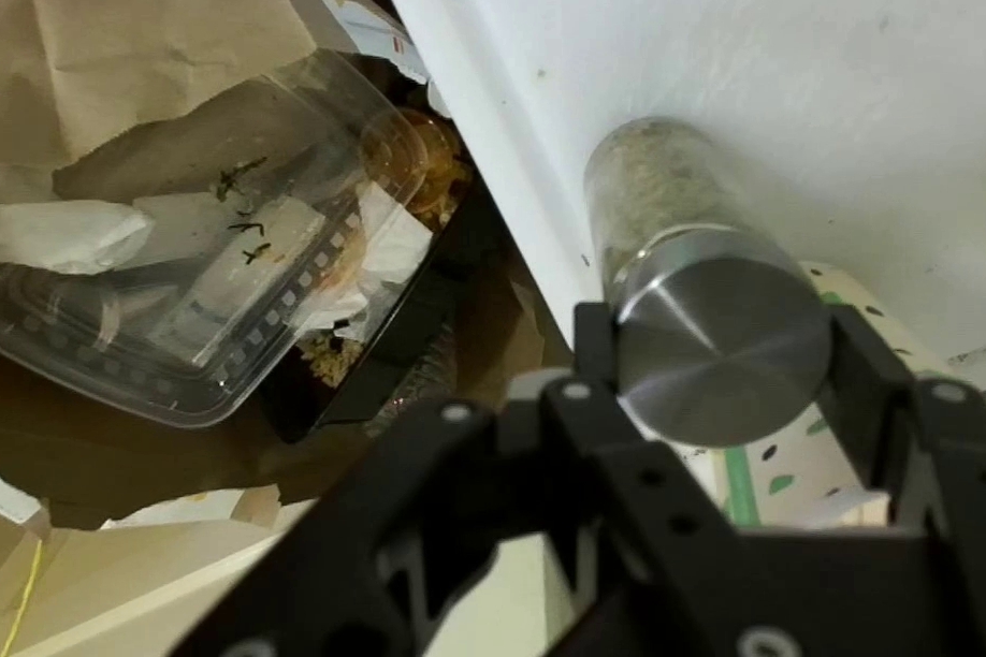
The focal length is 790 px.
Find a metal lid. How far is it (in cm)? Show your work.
Position in the image: (726, 344)
Edges: (723, 230), (723, 446)
Apparent size = 446 - 230 = 216 px
True size ~ 4.3 cm
Distance from the camera = focal length * true size / apparent size = 790 * 4.3 / 216 = 15.7 cm
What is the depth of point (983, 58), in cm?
23.1
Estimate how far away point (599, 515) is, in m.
0.10
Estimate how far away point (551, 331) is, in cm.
50.7
